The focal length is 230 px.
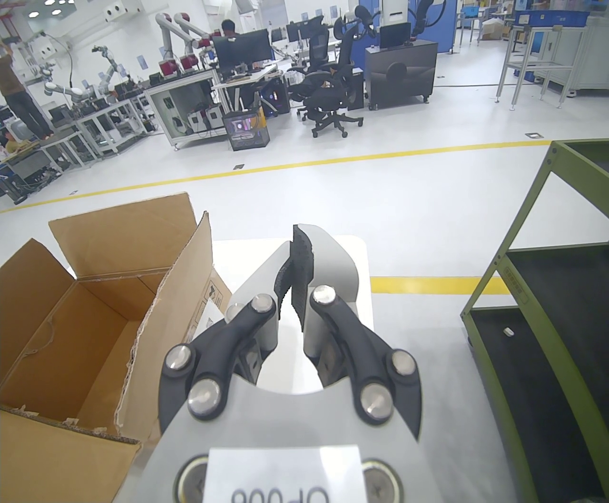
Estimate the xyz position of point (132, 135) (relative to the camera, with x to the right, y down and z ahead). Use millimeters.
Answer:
(-3223, -2175, 4436)

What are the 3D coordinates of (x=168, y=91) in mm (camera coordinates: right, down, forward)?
(-1800, -2196, 3165)

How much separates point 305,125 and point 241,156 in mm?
1055

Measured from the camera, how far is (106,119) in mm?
4068

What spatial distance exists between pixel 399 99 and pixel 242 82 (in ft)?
6.79

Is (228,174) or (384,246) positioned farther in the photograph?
(228,174)

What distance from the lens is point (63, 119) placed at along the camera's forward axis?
3.75 meters

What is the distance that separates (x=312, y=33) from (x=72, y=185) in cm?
418.9

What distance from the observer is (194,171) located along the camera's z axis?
2.78 m

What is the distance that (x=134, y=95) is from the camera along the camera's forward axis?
418.3cm

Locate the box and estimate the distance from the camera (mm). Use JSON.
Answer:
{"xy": [96, 305], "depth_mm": 467}

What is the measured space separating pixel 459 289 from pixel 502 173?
122.4cm

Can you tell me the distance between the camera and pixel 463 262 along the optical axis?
3.846 ft

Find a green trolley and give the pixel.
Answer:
(546, 285)

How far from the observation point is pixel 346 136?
8.514ft

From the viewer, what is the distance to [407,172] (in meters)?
1.86

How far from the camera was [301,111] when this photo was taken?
11.598ft

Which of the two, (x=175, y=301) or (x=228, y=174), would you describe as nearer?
(x=175, y=301)

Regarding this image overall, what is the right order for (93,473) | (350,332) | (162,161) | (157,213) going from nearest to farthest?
(350,332), (93,473), (157,213), (162,161)
